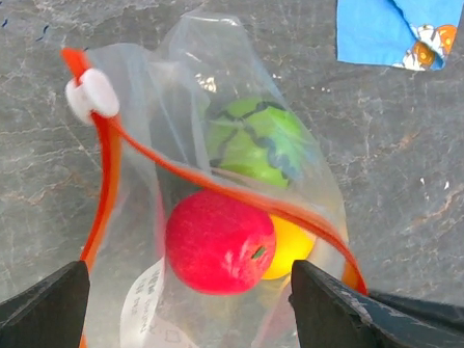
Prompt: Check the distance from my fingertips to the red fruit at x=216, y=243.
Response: Around 12.3 cm to the red fruit at x=216, y=243.

